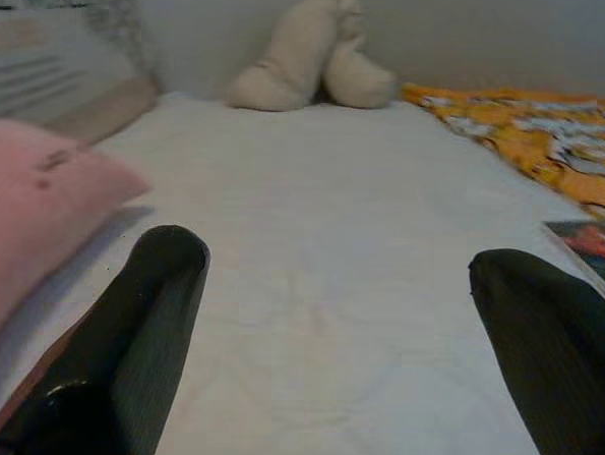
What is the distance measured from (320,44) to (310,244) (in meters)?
0.806

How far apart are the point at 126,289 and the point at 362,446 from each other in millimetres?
253

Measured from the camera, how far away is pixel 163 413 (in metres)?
0.079

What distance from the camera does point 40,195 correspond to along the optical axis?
14.14 inches

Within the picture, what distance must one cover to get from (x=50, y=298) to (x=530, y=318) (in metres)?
0.421

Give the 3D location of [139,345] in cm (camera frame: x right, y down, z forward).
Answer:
(-2.5, 1.8, 6.5)

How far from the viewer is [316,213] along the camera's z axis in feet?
1.874

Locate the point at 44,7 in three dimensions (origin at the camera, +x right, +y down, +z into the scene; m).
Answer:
(-0.509, -0.433, 0.816)

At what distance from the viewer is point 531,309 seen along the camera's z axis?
79 millimetres

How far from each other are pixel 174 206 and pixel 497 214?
451 mm

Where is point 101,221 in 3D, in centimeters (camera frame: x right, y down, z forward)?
(-22.1, -0.7, 45.9)

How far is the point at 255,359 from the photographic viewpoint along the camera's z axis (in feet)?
1.102

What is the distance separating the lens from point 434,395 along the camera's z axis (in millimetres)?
310

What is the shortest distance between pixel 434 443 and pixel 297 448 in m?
0.092

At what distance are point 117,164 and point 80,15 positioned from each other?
66.4 cm

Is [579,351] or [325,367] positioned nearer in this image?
[579,351]

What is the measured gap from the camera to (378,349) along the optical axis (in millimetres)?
348

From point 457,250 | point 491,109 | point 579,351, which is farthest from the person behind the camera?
point 491,109

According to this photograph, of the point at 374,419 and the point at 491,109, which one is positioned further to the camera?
the point at 491,109

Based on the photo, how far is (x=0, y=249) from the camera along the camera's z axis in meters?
0.305

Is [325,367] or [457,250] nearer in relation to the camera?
[325,367]

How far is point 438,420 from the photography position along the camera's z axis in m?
0.293

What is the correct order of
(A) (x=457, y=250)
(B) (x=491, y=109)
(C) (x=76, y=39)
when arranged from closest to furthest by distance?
(A) (x=457, y=250)
(C) (x=76, y=39)
(B) (x=491, y=109)
